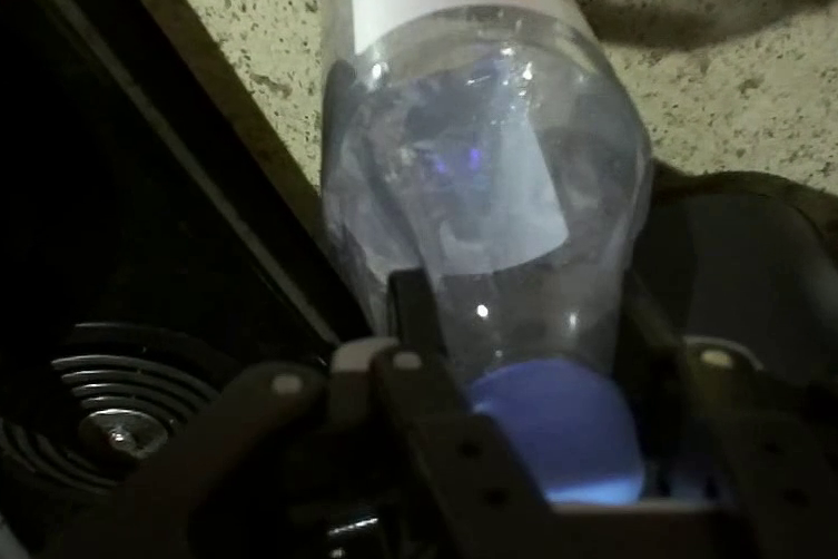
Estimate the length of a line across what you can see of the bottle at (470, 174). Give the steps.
True size ≈ 7.1 cm
Edges: (322, 174), (650, 176)
Size in pixels = √((650 - 322)² + (176 - 174)²) = 328 px
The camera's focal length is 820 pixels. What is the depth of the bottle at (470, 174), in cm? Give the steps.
Distance from the camera = focal length × true size / size in pixels = 820 × 7.1 / 328 = 17.8 cm
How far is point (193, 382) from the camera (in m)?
0.460
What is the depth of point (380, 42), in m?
0.185
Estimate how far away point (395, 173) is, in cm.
17.1
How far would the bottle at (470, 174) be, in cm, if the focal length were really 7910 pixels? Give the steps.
Distance from the camera = focal length × true size / size in pixels = 7910 × 7.1 / 328 = 171.2 cm
